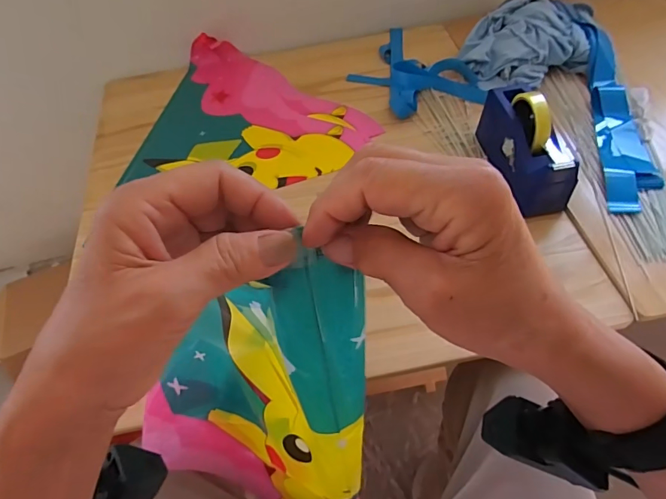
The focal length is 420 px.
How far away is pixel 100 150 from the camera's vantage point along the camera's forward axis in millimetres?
824

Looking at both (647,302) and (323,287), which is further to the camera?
(647,302)

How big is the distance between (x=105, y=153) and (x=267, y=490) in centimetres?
68.1

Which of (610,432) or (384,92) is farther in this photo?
(384,92)

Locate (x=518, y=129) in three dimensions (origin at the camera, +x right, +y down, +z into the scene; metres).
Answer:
(0.279, -0.181, 0.645)

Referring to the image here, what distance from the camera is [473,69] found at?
84.1 cm

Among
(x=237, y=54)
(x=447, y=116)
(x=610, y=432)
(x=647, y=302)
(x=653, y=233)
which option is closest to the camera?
(x=610, y=432)

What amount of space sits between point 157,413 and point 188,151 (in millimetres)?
493

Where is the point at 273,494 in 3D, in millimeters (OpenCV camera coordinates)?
(-75, 307, 520)

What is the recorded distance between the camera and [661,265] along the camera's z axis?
1.927 feet

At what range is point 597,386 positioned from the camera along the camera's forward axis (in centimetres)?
18.7

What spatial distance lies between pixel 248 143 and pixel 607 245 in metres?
0.615

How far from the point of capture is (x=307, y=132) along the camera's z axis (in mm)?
800

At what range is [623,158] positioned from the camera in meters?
0.684

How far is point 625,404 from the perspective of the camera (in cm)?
18.7

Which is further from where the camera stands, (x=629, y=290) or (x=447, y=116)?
(x=447, y=116)

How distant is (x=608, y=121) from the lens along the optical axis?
29.48 inches

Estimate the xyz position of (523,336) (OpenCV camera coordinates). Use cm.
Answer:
(7.8, 3.6, 17.3)

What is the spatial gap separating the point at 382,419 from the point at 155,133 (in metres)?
0.790

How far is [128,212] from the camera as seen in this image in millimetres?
173

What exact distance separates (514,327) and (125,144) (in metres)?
0.855

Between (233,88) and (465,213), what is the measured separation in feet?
2.780

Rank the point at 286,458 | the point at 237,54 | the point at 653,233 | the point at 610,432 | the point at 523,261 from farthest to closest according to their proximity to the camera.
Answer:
the point at 237,54 > the point at 653,233 > the point at 286,458 > the point at 610,432 > the point at 523,261
